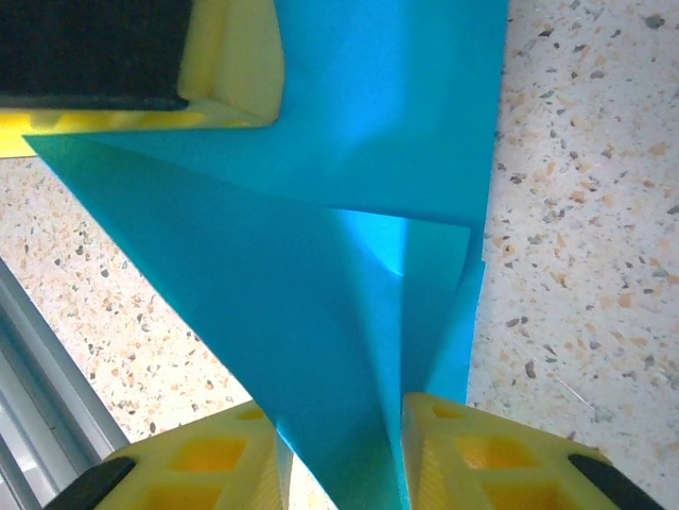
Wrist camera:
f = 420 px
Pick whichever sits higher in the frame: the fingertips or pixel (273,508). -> The fingertips are higher in the frame.
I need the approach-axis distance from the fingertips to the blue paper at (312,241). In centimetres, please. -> About 1.2 centimetres, forward only.
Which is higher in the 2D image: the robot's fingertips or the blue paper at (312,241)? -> In the 2D image, the blue paper at (312,241) appears higher than the robot's fingertips.
